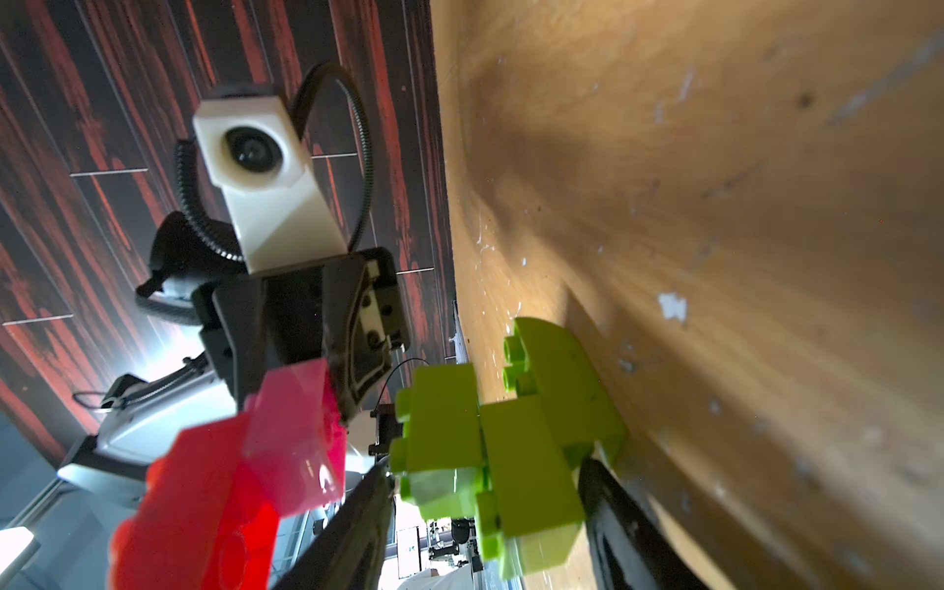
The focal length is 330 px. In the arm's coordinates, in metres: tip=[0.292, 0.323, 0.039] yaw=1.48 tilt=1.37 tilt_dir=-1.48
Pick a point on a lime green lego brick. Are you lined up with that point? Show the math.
Lime green lego brick: pixel (558, 375)
Going straight down, the gripper lands at: (477, 480)
Offset right in the picture ≈ -0.015 m (as if seen from straight overhead; perspective puts the point's pixel right of the landing spot)
Offset up in the picture ≈ 0.020 m
Picture right, in the arm's axes = (cos(yaw), sin(yaw)) = (cos(1.48), sin(1.48)) = (0.091, 0.996)
Picture up, in the arm's axes = (-sin(yaw), cos(yaw)) = (-0.996, 0.091)
Move = offset right × picture right + offset up × picture up = -0.015 × (0.091, 0.996) + 0.020 × (-0.996, 0.091) = (-0.021, -0.013) m
New position = tip + move = (0.292, 0.323) + (-0.021, -0.013) = (0.271, 0.310) m
Distance to move = √((-0.021)² + (-0.013)²) = 0.025 m
Lined up (within 0.02 m)? 0.025 ≥ 0.02, so no
